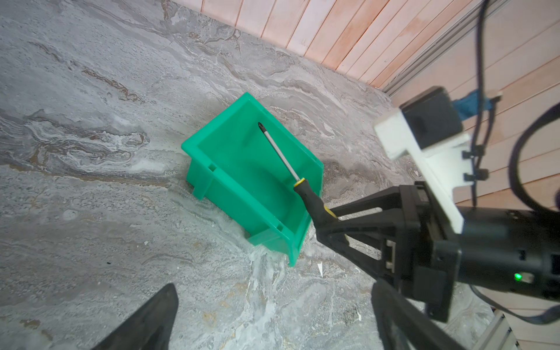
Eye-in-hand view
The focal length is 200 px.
What's the z-distance of the spot at <220, 279> from the camera, in cm? Tell me briefly.
Looks like 22.9 centimetres.
What distance is the spot at <262, 223> from the camera at, in cm? Tell me briefly.
The spot at <262, 223> sits about 23.0 centimetres away.
Looking at this photo, what's the depth of the spot at <69, 179>, in cm? Tell me briefly.
The spot at <69, 179> sits about 19.7 centimetres away.
Which has the larger depth value, the spot at <213, 259> or the spot at <260, 175>? Tell me briefly.
The spot at <260, 175>, it's more distant.
Please report the distance between the lens and the spot at <368, 35>. Use cm. Tell me briefly.
Its depth is about 55.2 centimetres.
how far away is the spot at <136, 89> from the camera in this shot
Use cm. Tell me briefly.
It's 26.8 centimetres away.
Estimate how far the spot at <213, 259> lies from the spot at <136, 89> in the physical scene. Use cm. Tell me briefly.
It's about 23.7 centimetres.
